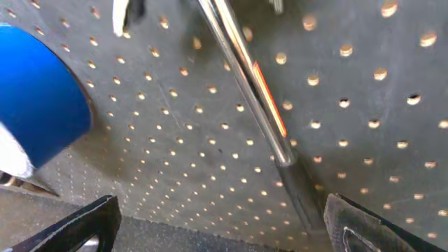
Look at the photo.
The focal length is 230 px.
(1) aligned with the shiny shaft within 20 millimeters?
Solution: No.
(2) if the hand moves 20 millimeters straight ahead, does it still fall short of the shiny shaft
Solution: Yes.
(3) what's the forward distance to the tape roll from the fingertips along the approach axis
Report lengths in mm.
Solution: 55 millimeters.
